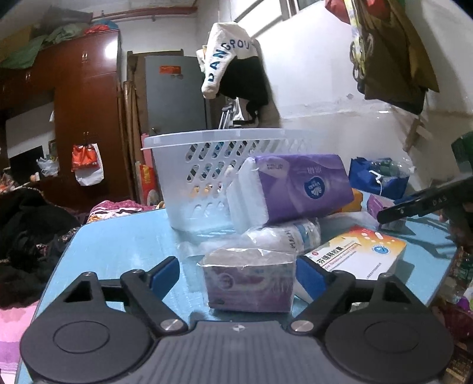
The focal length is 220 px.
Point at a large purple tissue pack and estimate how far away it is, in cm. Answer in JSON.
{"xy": [281, 188], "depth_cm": 20.4}
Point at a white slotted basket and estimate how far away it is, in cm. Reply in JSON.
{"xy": [191, 162], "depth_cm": 25.8}
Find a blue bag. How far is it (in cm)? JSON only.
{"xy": [362, 179], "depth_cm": 73.5}
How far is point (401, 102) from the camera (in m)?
0.499
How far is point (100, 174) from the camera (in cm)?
198.0
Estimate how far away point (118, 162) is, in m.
2.096
